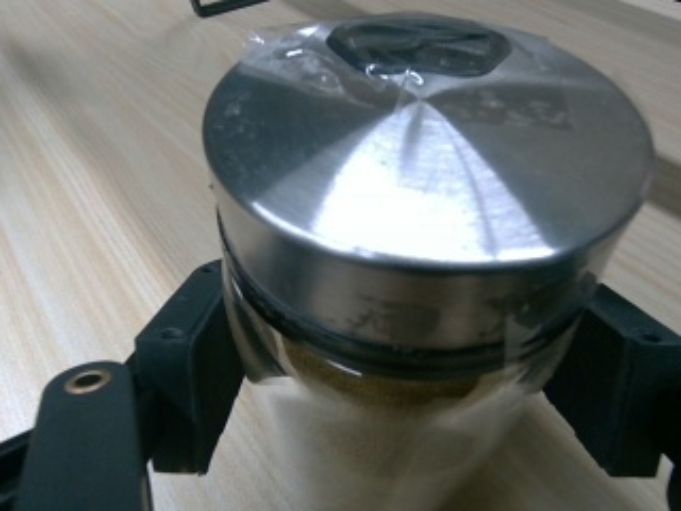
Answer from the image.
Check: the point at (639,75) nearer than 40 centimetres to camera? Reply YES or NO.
YES.
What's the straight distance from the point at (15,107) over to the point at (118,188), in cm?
9.1
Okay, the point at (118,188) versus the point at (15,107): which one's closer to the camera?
point at (118,188)
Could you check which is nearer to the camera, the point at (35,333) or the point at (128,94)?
point at (35,333)
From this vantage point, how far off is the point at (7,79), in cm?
24.7
